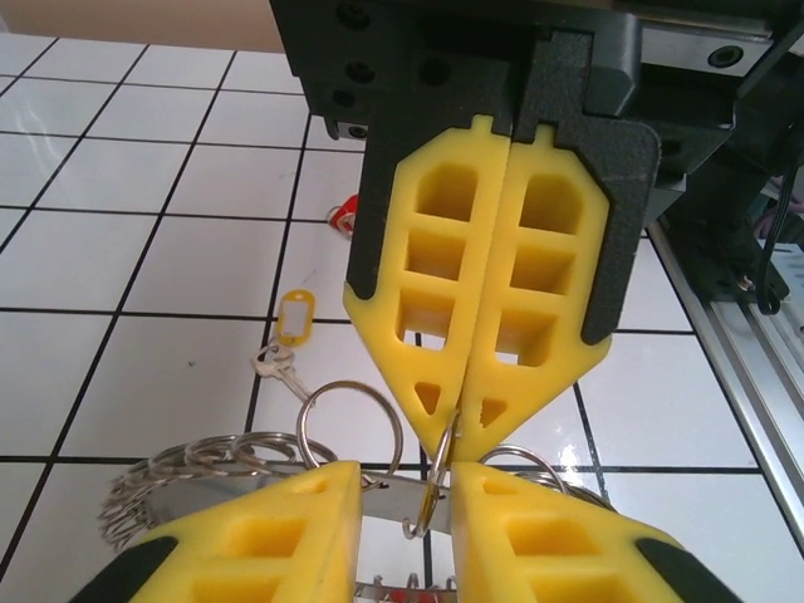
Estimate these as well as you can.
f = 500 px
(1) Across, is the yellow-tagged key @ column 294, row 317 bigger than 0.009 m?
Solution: yes
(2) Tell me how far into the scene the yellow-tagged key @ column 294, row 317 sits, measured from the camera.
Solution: around 336 mm
